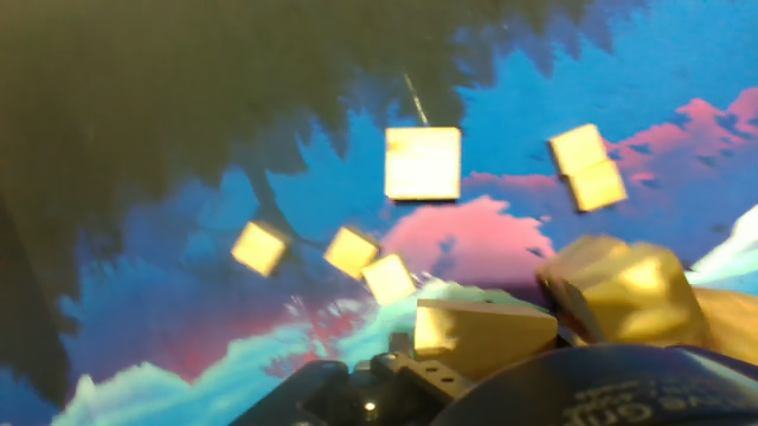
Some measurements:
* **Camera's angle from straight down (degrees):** 7°
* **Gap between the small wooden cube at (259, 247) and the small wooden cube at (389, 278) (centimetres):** 6.4 centimetres
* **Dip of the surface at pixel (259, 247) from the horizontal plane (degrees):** 4°
